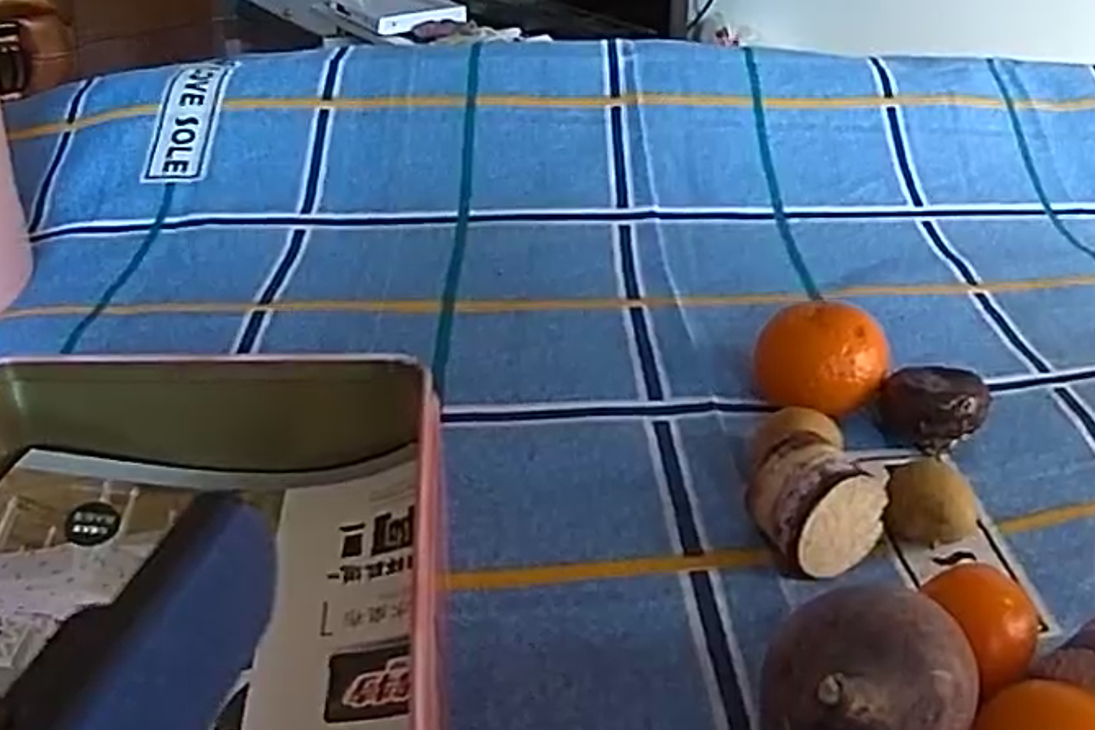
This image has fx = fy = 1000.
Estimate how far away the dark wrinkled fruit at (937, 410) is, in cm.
34.2
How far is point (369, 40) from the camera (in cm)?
220.2
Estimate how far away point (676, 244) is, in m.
0.47
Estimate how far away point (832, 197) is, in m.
0.51
